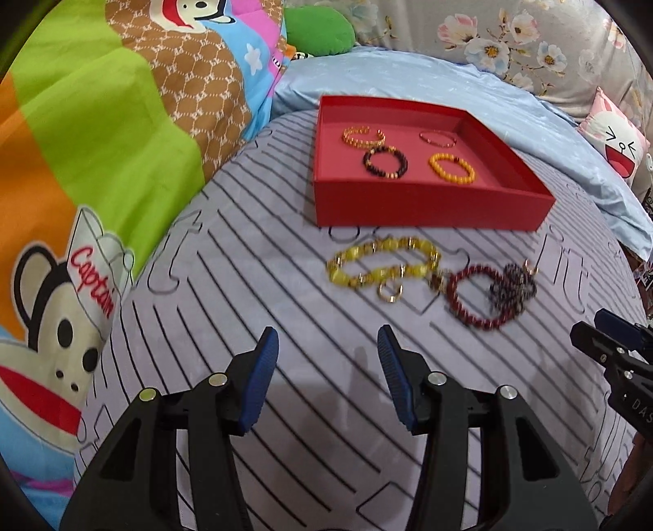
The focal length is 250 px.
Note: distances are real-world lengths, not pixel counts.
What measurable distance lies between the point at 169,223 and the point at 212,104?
6.35 inches

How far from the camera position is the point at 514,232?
0.20m

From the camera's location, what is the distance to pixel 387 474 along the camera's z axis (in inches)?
4.02

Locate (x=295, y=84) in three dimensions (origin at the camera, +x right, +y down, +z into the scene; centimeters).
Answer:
(-5.9, -35.1, 39.2)

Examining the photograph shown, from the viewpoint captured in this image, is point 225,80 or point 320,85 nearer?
point 225,80

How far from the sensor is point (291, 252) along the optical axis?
0.639ft

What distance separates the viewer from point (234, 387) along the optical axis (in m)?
0.07

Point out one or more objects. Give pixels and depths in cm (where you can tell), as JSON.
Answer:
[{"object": "small gold ring", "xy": [391, 292]}, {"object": "red tray", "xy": [429, 208], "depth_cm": 18.8}, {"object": "dark bead bracelet", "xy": [386, 162]}, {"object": "red bead bracelet", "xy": [474, 298]}, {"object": "orange bead bracelet", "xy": [452, 168]}, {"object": "gold cuff", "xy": [363, 137], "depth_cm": 31.3}]

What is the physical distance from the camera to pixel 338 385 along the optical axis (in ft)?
0.45

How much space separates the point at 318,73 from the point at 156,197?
18.38 inches

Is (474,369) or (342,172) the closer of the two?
(474,369)

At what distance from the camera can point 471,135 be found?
0.30 meters

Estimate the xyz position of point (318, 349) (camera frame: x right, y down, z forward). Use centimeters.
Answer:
(-0.4, 5.2, 15.1)

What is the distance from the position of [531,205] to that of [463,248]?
3.52 inches

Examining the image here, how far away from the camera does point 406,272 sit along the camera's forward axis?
0.18 meters

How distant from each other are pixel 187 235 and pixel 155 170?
0.275 feet

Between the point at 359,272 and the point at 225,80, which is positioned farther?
the point at 225,80

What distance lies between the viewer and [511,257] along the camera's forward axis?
18.8 cm
